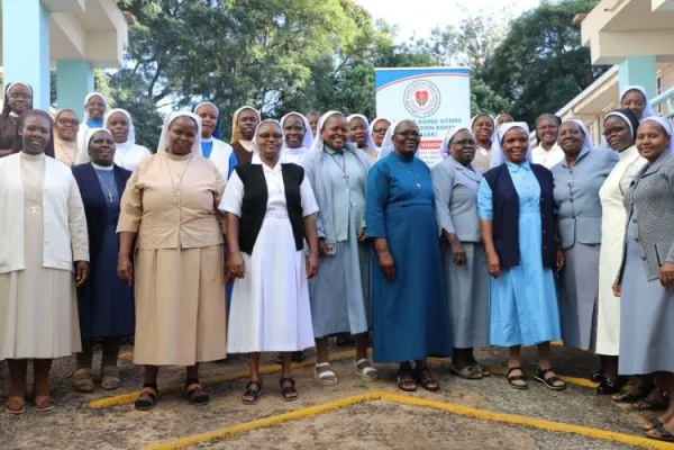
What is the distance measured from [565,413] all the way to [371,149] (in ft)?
9.89

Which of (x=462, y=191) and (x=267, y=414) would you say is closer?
(x=267, y=414)

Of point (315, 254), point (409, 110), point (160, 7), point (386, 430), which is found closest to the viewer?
point (386, 430)

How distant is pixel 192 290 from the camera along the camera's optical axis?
473cm

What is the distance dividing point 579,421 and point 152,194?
10.8 feet

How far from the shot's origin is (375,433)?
4.26 meters

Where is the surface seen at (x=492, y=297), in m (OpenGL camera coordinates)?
(1.23, -0.58, -5.41)

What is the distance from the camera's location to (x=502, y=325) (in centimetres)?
532

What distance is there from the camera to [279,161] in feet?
17.1

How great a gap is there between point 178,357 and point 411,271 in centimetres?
180

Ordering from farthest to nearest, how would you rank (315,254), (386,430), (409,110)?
(409,110), (315,254), (386,430)

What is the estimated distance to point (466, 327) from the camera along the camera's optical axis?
5.39 meters

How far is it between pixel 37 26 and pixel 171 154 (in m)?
4.83

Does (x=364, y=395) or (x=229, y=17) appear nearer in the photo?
(x=364, y=395)

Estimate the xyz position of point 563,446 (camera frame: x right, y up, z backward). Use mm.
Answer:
(1377, -1343, -4148)

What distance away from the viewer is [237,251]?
4777 millimetres

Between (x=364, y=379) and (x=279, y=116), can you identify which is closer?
(x=364, y=379)

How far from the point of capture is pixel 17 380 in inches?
187

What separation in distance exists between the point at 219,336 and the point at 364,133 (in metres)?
2.54

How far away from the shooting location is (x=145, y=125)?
22609 mm

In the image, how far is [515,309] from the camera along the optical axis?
17.5 ft

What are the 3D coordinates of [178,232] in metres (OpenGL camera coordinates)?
(-1.10, -0.05, -4.71)

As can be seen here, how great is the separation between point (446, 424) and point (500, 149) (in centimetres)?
233
